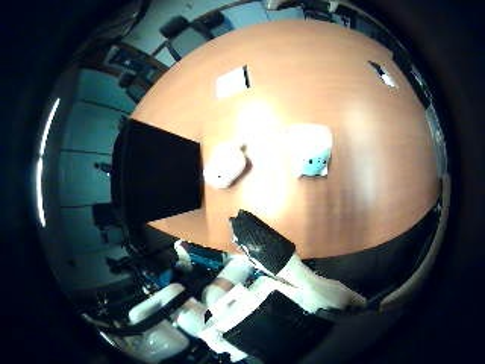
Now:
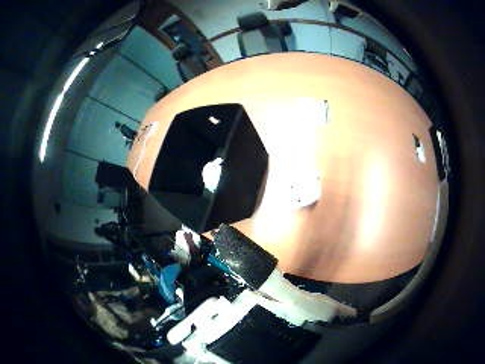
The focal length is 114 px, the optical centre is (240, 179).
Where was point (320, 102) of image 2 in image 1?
[239, 70]
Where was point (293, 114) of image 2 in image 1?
[215, 94]
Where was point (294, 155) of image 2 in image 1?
[221, 132]
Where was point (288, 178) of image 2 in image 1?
[220, 157]
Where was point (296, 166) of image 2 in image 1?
[224, 142]
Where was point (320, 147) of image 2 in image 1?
[244, 113]
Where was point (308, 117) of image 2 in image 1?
[228, 90]
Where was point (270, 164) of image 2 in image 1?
[202, 150]
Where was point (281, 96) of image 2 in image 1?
[204, 83]
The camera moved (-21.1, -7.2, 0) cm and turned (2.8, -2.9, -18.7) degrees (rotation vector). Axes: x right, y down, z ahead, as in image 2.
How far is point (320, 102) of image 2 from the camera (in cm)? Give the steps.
Match in image 1: (239, 70)
Lens distortion: too large to triangulate
Estimated depth ≈ 40.3 cm
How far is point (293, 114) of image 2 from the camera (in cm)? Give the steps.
Match in image 1: (215, 94)
Lens distortion: too large to triangulate
Estimated depth ≈ 45.4 cm
